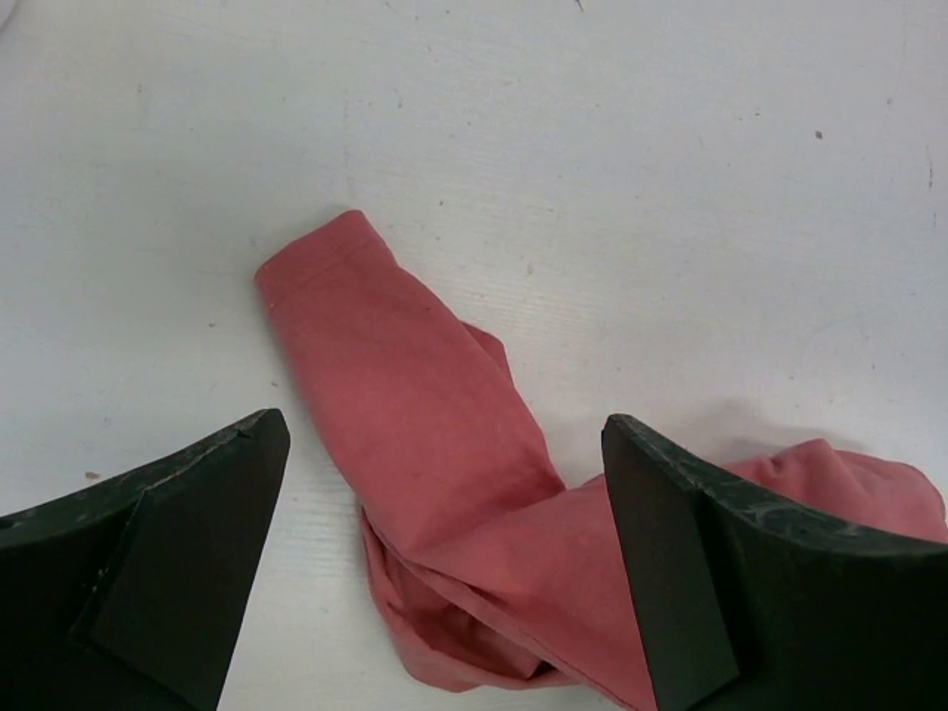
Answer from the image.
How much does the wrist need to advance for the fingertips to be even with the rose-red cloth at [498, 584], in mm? 17 mm ahead.
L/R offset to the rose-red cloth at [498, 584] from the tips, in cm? That's 2.3 cm right.
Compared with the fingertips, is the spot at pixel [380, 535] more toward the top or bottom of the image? The spot at pixel [380, 535] is closer to the bottom edge than the fingertips.
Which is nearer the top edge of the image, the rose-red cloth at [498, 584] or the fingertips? The fingertips are nearer the top of the image than the rose-red cloth at [498, 584].
